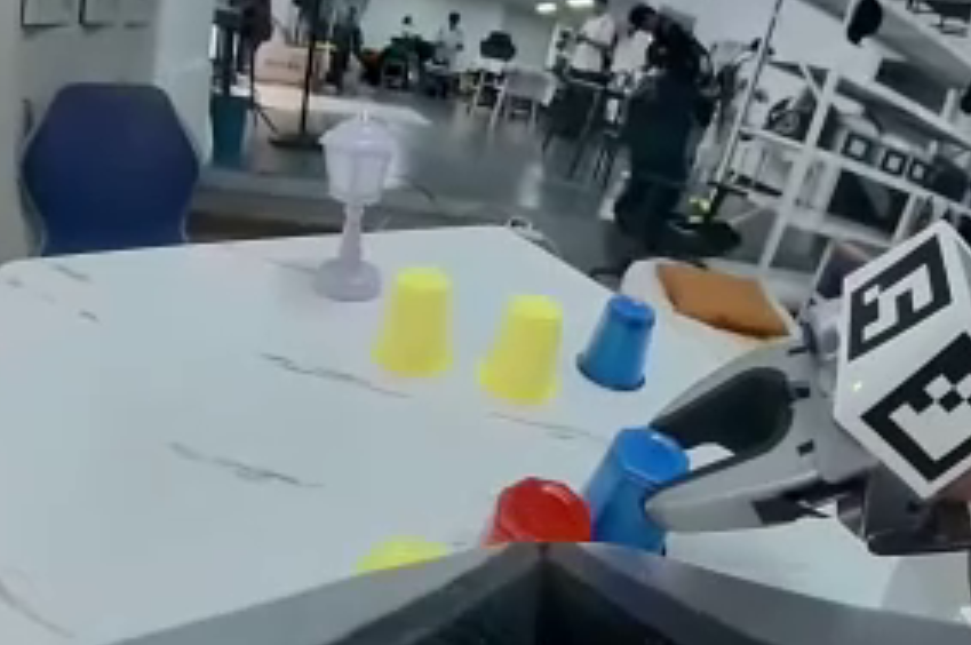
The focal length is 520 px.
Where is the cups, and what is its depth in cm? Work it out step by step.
Pixel: (536, 512)
Opposite edges: (491, 512), (587, 508)
Size in pixels = √((587 − 491)² + (512 − 508)²) = 96 px
Real size ≈ 4.6 cm
Depth = focal length × real size ÷ size in pixels = 520 × 4.6 ÷ 96 = 24.9 cm
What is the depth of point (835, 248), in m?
2.234
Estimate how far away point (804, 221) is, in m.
2.504
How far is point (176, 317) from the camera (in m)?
0.425
